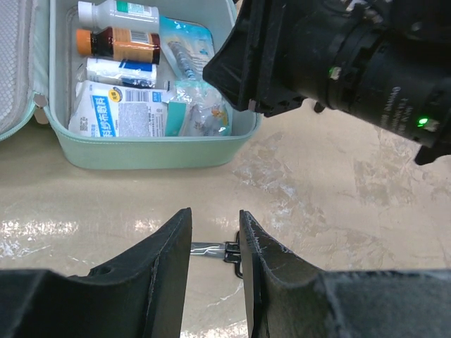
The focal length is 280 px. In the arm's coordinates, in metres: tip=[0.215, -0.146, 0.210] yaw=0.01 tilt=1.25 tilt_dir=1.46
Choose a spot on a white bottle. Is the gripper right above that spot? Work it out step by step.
White bottle: at (120, 14)
Going straight down, the gripper lands at: (162, 253)
Offset right in the picture ~ -0.089 m
Offset up in the picture ~ 0.291 m
Picture right, in the arm's axes = (cos(yaw), sin(yaw)) = (cos(0.01), sin(0.01)) = (1.000, 0.010)
Picture up, in the arm's axes = (-sin(yaw), cos(yaw)) = (-0.010, 1.000)
Move = offset right * picture right + offset up * picture up = -0.089 * (1.000, 0.010) + 0.291 * (-0.010, 1.000) = (-0.092, 0.290) m
New position = tip + move = (0.215, -0.146) + (-0.092, 0.290) = (0.123, 0.144) m
Length of the move = sqrt((-0.092)**2 + 0.290**2) = 0.304 m
Lined up (within 0.02 m)? 0.304 >= 0.02, so no
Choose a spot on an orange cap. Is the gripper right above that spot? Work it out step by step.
Orange cap: at (83, 35)
Going straight down, the gripper lands at: (162, 253)
Offset right in the picture ~ -0.125 m
Offset up in the picture ~ 0.245 m
Picture right, in the arm's axes = (cos(yaw), sin(yaw)) = (cos(0.01), sin(0.01)) = (1.000, 0.010)
Picture up, in the arm's axes = (-sin(yaw), cos(yaw)) = (-0.010, 1.000)
Move = offset right * picture right + offset up * picture up = -0.125 * (1.000, 0.010) + 0.245 * (-0.010, 1.000) = (-0.127, 0.244) m
New position = tip + move = (0.215, -0.146) + (-0.127, 0.244) = (0.088, 0.098) m
Length of the move = sqrt((-0.127)**2 + 0.244**2) = 0.275 m
Lined up (within 0.02 m)? 0.275 >= 0.02, so no
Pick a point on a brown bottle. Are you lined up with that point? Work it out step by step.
Brown bottle: at (120, 44)
Going straight down, the gripper lands at: (162, 253)
Offset right in the picture ~ -0.082 m
Offset up in the picture ~ 0.243 m
Picture right, in the arm's axes = (cos(yaw), sin(yaw)) = (cos(0.01), sin(0.01)) = (1.000, 0.010)
Picture up, in the arm's axes = (-sin(yaw), cos(yaw)) = (-0.010, 1.000)
Move = offset right * picture right + offset up * picture up = -0.082 * (1.000, 0.010) + 0.243 * (-0.010, 1.000) = (-0.084, 0.242) m
New position = tip + move = (0.215, -0.146) + (-0.084, 0.242) = (0.131, 0.096) m
Length of the move = sqrt((-0.084)**2 + 0.242**2) = 0.256 m
Lined up (within 0.02 m)? 0.256 >= 0.02, so no
